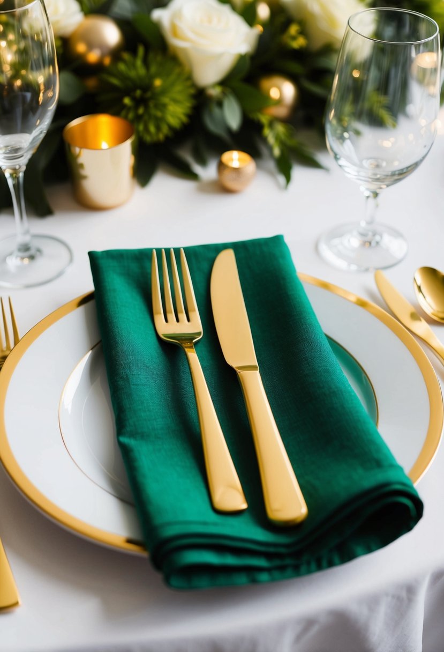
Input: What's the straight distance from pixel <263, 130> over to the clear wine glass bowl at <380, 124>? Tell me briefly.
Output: Just about 0.204m.
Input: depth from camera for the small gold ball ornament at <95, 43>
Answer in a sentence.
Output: I'd estimate 0.862m.
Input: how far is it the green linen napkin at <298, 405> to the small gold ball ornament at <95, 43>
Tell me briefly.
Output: Estimated: 0.434m.
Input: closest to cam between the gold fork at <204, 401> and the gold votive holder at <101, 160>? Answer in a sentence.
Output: It looks like the gold fork is nearer.
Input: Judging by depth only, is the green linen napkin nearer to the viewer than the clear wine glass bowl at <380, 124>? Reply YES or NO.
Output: YES
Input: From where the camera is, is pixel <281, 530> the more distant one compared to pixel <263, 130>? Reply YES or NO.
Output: NO
